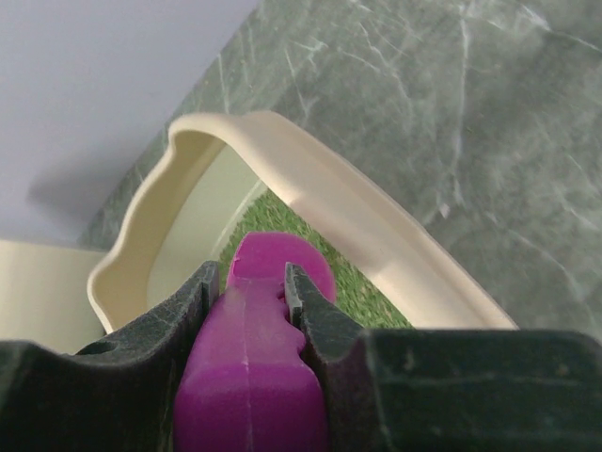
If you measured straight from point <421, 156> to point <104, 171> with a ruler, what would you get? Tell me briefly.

Roughly 54.3 centimeters.

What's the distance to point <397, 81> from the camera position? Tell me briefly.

Point <397, 81> sits about 39.3 centimeters away.

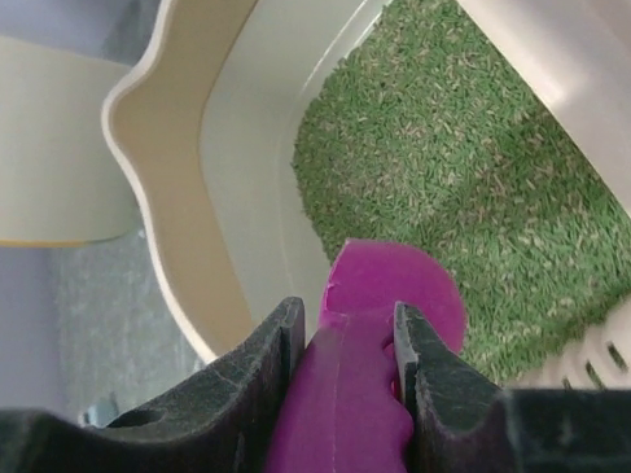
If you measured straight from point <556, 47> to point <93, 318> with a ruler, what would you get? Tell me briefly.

Roughly 73.8 centimeters.

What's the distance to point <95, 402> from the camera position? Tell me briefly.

Point <95, 402> sits about 79.0 centimeters away.

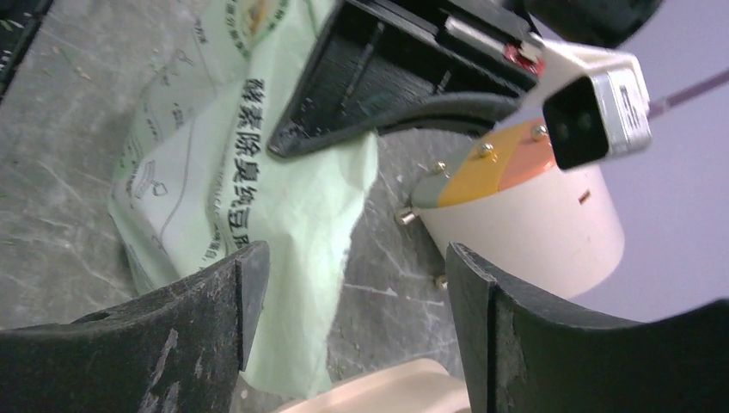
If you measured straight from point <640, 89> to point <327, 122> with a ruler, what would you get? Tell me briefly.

Roughly 14.9 centimeters.

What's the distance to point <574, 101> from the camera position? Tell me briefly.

Point <574, 101> sits about 18.6 centimeters away.

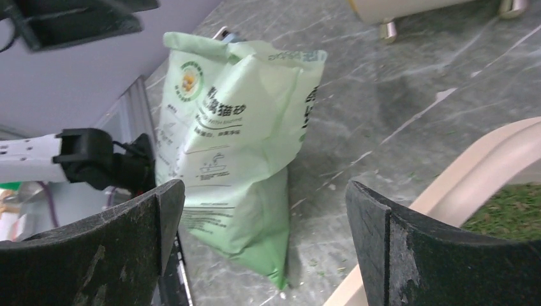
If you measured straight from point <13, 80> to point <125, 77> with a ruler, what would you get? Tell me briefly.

Roughly 21.4 centimeters.

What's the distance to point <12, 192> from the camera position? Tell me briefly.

Point <12, 192> sits about 84.1 centimeters away.

